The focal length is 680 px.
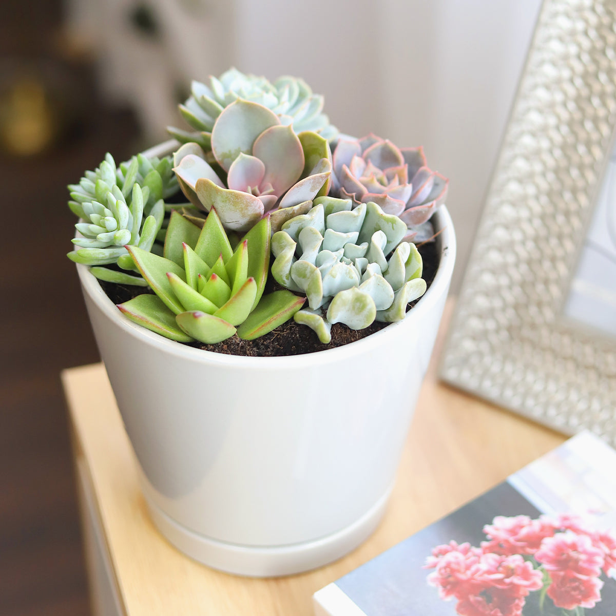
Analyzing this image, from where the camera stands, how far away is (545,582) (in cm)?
42

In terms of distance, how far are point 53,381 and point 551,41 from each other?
1.16 m

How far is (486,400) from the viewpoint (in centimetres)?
62

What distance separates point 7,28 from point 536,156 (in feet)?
7.45

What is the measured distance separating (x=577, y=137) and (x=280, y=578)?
0.40 m

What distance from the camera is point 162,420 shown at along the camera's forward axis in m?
0.39

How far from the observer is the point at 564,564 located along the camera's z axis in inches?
17.1

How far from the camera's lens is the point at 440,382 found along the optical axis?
65 cm

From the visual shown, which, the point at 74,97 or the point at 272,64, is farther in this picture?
the point at 74,97

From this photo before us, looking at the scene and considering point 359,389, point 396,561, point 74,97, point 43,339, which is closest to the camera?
point 359,389

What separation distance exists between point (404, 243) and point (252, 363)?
11 cm

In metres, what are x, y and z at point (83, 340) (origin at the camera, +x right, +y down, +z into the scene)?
(-0.48, 0.07, 1.45)

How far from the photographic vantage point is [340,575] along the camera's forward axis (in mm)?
490

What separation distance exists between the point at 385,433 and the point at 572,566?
0.15 meters

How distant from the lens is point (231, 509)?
0.43 meters

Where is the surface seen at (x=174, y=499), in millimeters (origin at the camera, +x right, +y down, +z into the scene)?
(-89, 128, 451)

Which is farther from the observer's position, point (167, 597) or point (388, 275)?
point (167, 597)

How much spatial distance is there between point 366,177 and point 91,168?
1.58 metres

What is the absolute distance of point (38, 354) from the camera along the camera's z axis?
1.43 m

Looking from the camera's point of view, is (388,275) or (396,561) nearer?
(388,275)

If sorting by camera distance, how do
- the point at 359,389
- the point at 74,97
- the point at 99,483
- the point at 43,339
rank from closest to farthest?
1. the point at 359,389
2. the point at 99,483
3. the point at 43,339
4. the point at 74,97

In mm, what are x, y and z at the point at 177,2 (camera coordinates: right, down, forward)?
(-253, -593, 1314)

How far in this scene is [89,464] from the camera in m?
0.58
